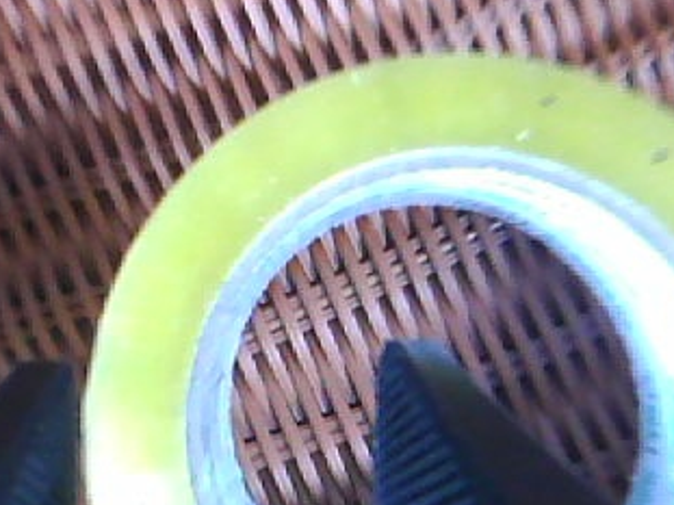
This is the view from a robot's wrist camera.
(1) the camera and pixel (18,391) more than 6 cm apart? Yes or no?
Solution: Yes
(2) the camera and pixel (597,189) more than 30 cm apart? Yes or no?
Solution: No
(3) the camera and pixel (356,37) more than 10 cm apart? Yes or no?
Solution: Yes
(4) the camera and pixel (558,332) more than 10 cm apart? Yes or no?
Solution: Yes
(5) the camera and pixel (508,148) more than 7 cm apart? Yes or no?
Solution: Yes
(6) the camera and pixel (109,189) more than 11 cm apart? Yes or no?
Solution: Yes
